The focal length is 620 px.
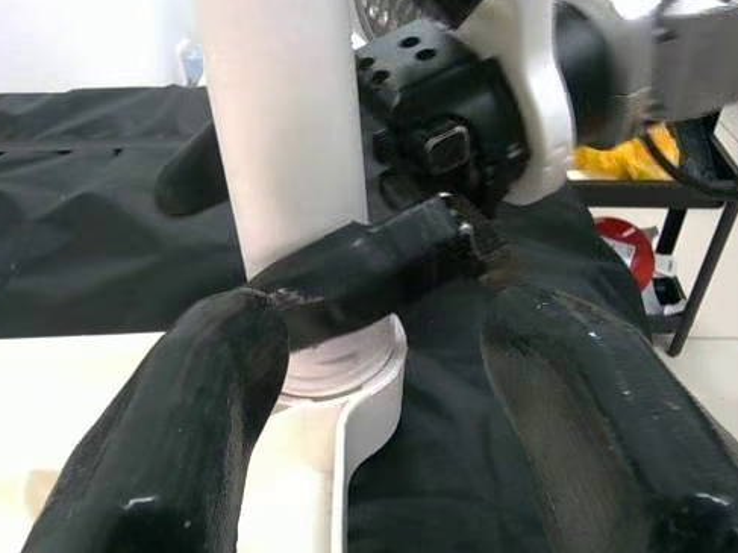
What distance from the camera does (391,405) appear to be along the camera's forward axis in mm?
202

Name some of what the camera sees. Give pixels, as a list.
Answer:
- metal stand [723,226]

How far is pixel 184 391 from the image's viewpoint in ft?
0.216

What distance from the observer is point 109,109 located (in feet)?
1.426

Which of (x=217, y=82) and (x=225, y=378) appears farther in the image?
(x=217, y=82)

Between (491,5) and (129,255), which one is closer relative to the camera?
(491,5)

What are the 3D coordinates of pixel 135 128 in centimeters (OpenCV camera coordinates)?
(-16.1, -10.2, 41.4)

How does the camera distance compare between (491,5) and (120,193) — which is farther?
(120,193)

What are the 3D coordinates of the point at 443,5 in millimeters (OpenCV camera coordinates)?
(19, -70, 161)

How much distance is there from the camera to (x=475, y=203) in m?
0.195

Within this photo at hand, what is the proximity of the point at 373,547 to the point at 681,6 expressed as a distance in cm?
18.4

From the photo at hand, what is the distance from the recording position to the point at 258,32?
0.150 meters

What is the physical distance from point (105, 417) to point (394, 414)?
14.9 centimetres

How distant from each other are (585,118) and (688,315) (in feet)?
3.023

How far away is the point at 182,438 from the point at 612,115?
184 millimetres

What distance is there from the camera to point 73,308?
27.1 cm

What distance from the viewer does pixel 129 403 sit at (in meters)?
0.065

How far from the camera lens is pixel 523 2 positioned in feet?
0.526
